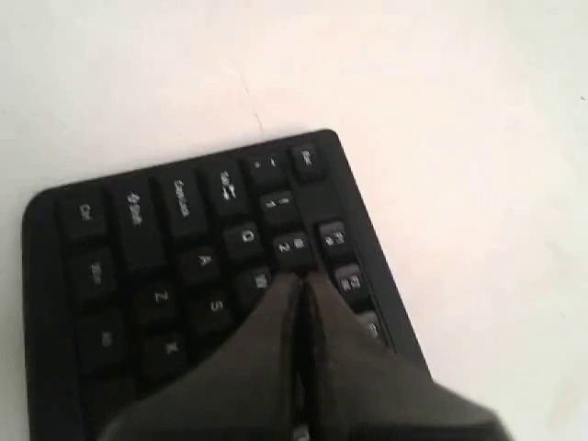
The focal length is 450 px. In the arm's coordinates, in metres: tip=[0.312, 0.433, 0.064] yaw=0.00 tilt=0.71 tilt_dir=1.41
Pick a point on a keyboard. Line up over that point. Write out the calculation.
Keyboard: at (148, 262)
Where the gripper would land: (267, 341)
Error right in the image ≈ -0.050 m
Error up in the image ≈ 0.029 m
Image right, in the arm's axes = (cos(yaw), sin(yaw)) = (cos(0.00), sin(0.00)) = (1.000, 0.000)
Image up, in the arm's axes = (-sin(yaw), cos(yaw)) = (0.000, 1.000)
Move = error right × image right + error up × image up = -0.050 × (1.000, 0.000) + 0.029 × (0.000, 1.000) = (-0.050, 0.029) m
Goal = tip + move = (0.312, 0.433) + (-0.050, 0.029) = (0.262, 0.462) m
Length of the move = √((-0.050)² + 0.029²) = 0.058 m
Lined up before moving (within 0.02 m)? 0.058 ≥ 0.02, so no
